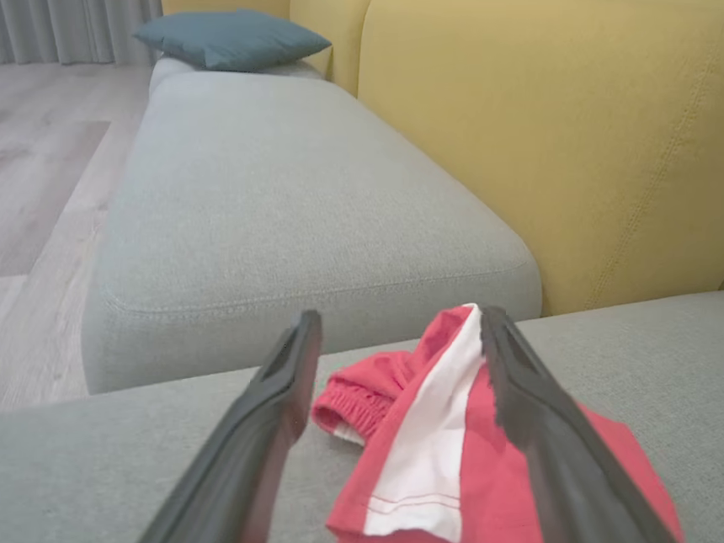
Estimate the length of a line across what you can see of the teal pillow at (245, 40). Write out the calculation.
Physical size ≈ 65.1 cm
Edge pixels: (135, 36), (331, 44)
Size in pixels = √((331 − 135)² + (44 − 36)²) = 196 px
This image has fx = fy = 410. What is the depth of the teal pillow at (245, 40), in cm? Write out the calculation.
Distance from the camera = focal length × physical size ÷ size in pixels = 410 × 65.1 ÷ 196 = 136.2 cm
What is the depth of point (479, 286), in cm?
52.0
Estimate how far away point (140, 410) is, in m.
0.266
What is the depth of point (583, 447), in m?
0.066
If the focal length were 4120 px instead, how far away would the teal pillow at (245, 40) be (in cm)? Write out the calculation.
Distance from the camera = focal length × physical size ÷ size in pixels = 4120 × 65.1 ÷ 196 = 1368.4 cm
